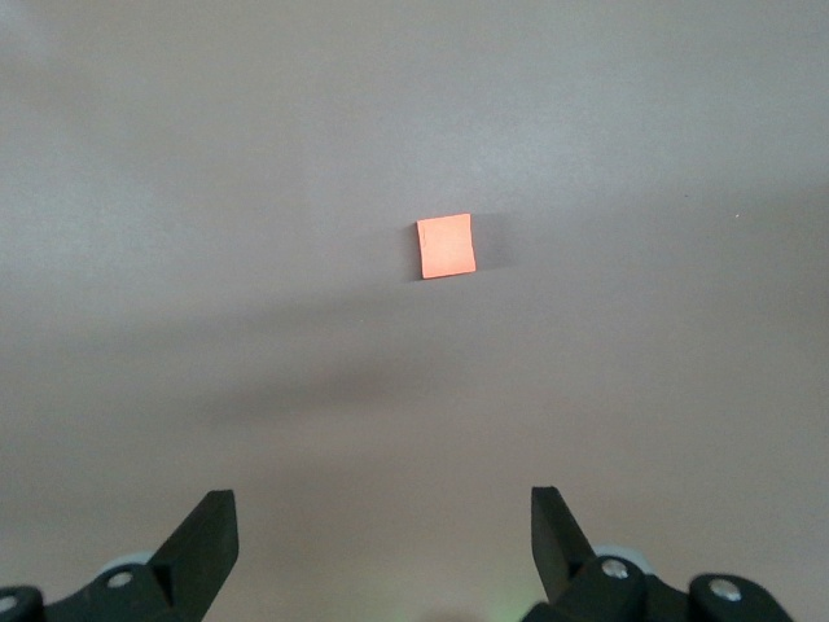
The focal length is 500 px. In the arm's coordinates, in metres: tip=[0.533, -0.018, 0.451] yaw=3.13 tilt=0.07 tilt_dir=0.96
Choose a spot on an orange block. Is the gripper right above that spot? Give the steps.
Orange block: at (447, 253)
Spot straight below the gripper: (419, 297)
Gap right in the picture: about 0.032 m
Gap up in the picture: about 0.056 m
Picture right, in the arm's axes = (cos(yaw), sin(yaw)) = (cos(3.13), sin(3.13)) = (-1.000, 0.012)
Picture up, in the arm's axes = (-sin(yaw), cos(yaw)) = (-0.012, -1.000)
Move = gap right * picture right + gap up * picture up = 0.032 * (-1.000, 0.012) + 0.056 * (-0.012, -1.000) = (-0.033, -0.056) m
New position = tip + move = (0.533, -0.018) + (-0.033, -0.056) = (0.500, -0.074) m
Length of the move = sqrt((-0.033)^2 + (-0.056)^2) = 0.065 m
Lined up (within 0.02 m)? 0.065 >= 0.02, so no
